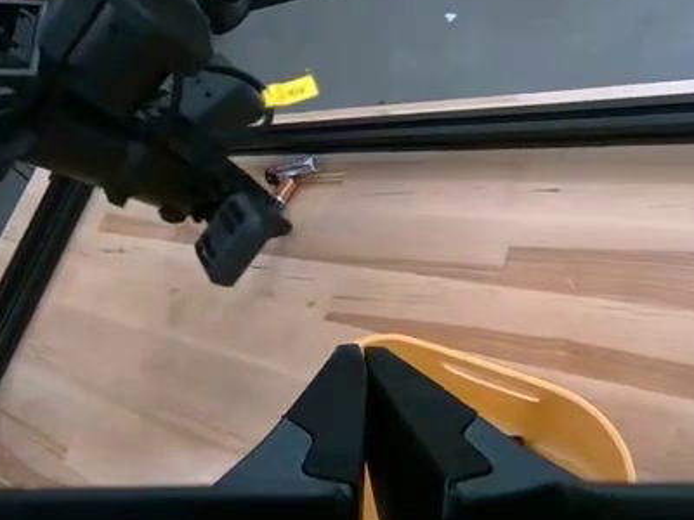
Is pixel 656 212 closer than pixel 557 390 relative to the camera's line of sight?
No

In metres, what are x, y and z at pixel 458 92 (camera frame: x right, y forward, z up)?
(0.308, 1.590, 0.464)

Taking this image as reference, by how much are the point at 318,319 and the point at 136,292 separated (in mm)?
225

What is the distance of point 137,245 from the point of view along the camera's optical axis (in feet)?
1.87

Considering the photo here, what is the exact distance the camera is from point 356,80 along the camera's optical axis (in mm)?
1840

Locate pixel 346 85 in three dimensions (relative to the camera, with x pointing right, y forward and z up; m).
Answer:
(-0.005, 1.863, 0.572)

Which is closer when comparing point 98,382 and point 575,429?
point 575,429

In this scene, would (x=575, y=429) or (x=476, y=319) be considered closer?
(x=575, y=429)

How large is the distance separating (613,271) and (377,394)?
0.27 m

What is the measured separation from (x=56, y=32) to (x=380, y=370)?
28.4 centimetres

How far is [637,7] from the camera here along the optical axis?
1.42 metres

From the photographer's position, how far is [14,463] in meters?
0.53

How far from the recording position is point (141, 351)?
0.50 metres

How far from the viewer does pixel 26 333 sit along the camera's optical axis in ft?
2.02

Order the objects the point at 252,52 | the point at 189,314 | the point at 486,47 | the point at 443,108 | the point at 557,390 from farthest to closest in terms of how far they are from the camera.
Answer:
the point at 252,52 > the point at 486,47 > the point at 189,314 > the point at 443,108 > the point at 557,390

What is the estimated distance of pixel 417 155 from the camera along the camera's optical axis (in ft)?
1.40

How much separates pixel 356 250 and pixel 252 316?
100 millimetres

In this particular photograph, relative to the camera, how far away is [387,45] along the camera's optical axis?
1.84 m

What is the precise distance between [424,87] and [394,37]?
0.914 ft

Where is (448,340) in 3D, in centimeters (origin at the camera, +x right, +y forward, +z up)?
(6.2, 34.9, -5.0)

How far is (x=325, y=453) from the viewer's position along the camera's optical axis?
6.4 cm

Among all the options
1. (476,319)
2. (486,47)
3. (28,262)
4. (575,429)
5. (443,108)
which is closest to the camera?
(575,429)
